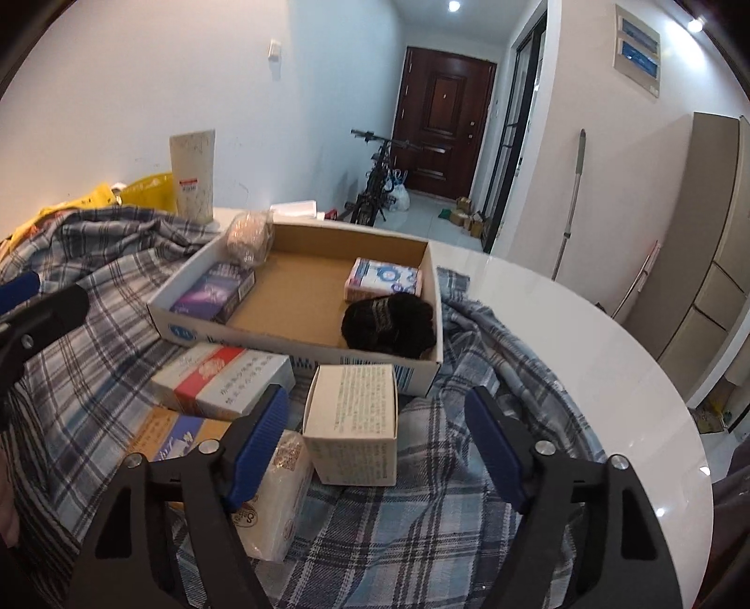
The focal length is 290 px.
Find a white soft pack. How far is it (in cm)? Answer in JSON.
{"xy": [276, 496], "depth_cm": 11.5}
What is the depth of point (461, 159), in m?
3.38
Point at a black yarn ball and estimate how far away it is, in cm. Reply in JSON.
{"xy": [389, 323], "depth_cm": 20.6}
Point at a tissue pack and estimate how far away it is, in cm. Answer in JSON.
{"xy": [384, 279], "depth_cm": 27.4}
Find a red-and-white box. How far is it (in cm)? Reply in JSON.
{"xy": [221, 379], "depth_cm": 14.8}
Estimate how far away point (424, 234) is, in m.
2.54
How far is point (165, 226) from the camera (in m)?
0.31
